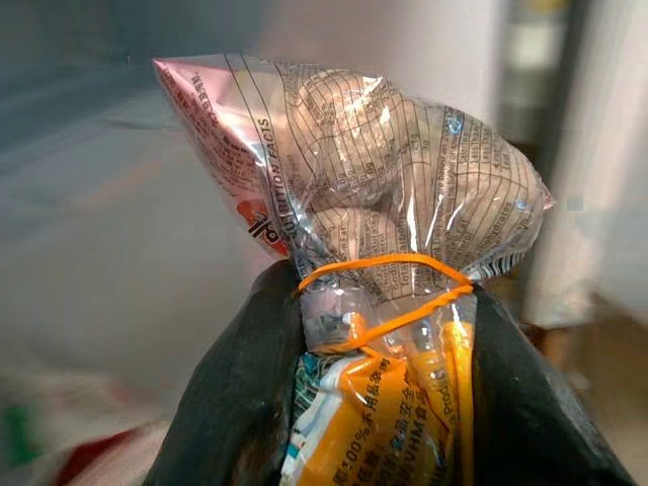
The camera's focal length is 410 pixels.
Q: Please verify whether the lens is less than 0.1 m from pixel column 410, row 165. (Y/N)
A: Y
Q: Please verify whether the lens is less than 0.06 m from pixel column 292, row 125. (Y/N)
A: N
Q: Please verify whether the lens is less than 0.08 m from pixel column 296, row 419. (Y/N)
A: Y
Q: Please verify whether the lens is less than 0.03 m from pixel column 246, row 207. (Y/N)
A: N
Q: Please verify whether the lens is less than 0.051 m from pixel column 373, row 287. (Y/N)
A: N
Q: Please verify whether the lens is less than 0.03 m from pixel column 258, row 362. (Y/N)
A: N
